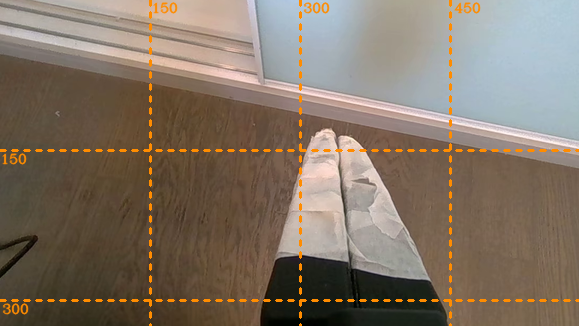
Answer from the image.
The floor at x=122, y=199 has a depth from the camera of 652 mm.
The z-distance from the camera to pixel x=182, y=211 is 647 mm.
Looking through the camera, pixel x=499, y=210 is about 647 mm away.
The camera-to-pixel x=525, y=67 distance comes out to 464 mm.
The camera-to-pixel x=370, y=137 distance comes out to 689 mm.
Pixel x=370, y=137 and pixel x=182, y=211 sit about 392 mm from each other.
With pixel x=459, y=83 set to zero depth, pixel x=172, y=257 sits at 94 mm.
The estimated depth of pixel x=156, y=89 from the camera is 719 mm.
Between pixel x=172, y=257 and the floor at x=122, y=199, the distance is 149 mm.
